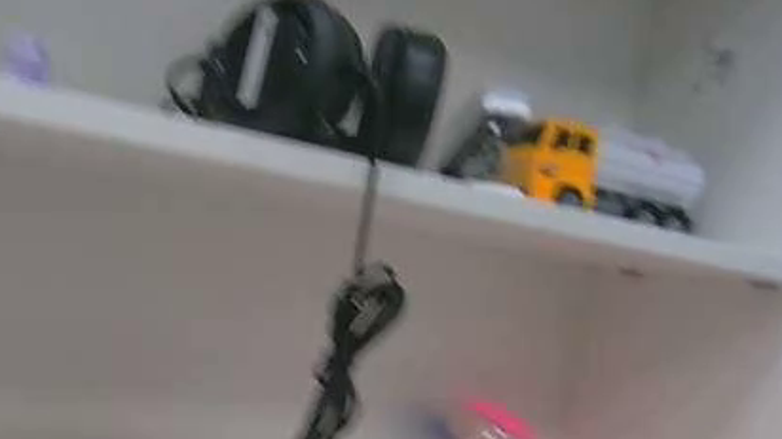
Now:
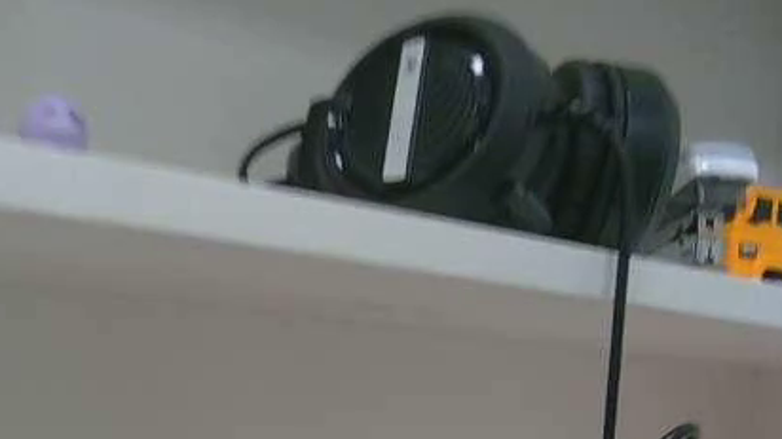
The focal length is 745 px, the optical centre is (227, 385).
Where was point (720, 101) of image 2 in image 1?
[585, 41]
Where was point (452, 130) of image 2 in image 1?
[282, 74]
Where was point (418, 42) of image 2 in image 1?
[267, 12]
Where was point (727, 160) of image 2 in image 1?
[514, 102]
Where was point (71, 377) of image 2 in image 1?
[37, 236]
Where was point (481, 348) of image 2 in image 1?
[358, 234]
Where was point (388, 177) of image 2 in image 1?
[241, 104]
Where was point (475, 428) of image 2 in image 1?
hidden
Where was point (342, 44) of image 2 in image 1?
out of view
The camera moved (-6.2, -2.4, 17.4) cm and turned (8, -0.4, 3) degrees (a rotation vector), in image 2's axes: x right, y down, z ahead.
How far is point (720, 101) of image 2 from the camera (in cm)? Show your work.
In image 1: (585, 41)
Lens distortion: small
With the camera's turn undone = (585, 41) rotated by (-8, 0.4, -3) degrees = (557, 142)
Shift in x = 557 - 720 = -163 px
Pixels from centre = 557 - 227 = 330 px
Depth = (focal length * move right - pixels from centre * move ahead) / shift = (745 * (-6.2) - 330 * 17.4) / (-163) = (-4619 - 5742) / (-163) = -10361 / (-163) = 63.6 cm
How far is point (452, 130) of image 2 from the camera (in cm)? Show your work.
In image 1: (282, 74)
Lens distortion: small
With the camera's turn undone = (282, 74) rotated by (-8, 0.4, -3) degrees = (272, 188)
Shift in x = 272 - 452 = -180 px
Pixels from centre = 272 - 227 = 45 px
Depth = (focal length * move right - pixels from centre * move ahead) / shift = (745 * (-6.2) - 45 * 17.4) / (-180) = (-4619 - 783) / (-180) = -5402 / (-180) = 30.0 cm
